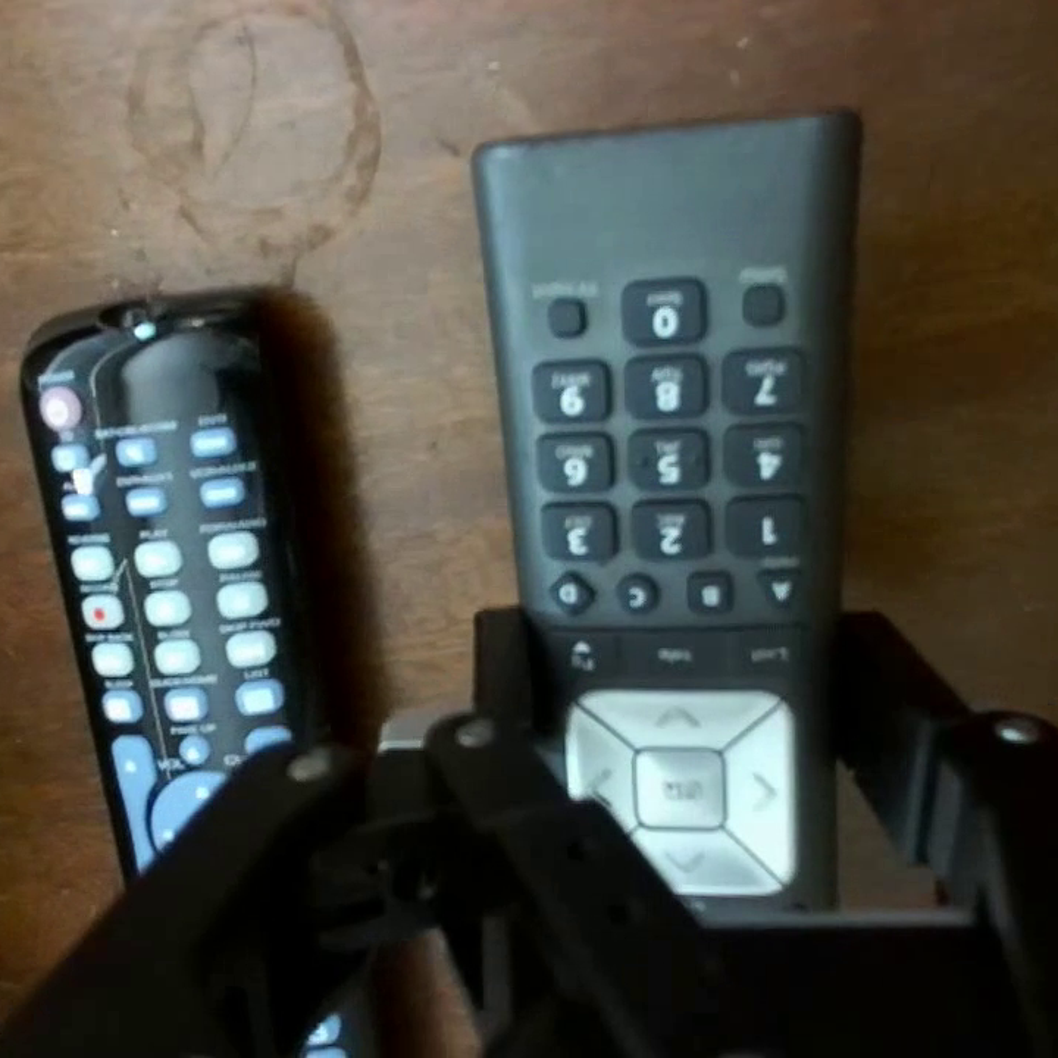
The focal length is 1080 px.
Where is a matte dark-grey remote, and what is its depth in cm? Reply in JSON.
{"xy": [676, 413], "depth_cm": 14.7}
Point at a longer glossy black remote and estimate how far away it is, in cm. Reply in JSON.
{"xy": [175, 559], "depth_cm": 20.8}
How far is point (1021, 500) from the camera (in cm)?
21.1
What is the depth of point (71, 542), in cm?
21.2
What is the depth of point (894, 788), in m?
0.142
